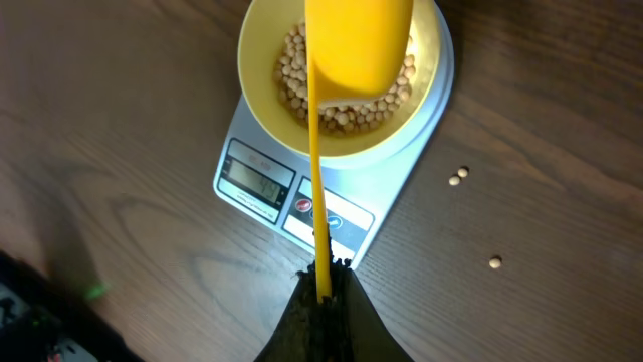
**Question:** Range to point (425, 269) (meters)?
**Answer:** 0.269

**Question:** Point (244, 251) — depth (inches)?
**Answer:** 12.7

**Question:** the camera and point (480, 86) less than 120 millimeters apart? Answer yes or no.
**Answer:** No.

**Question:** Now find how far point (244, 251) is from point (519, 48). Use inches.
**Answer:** 11.3

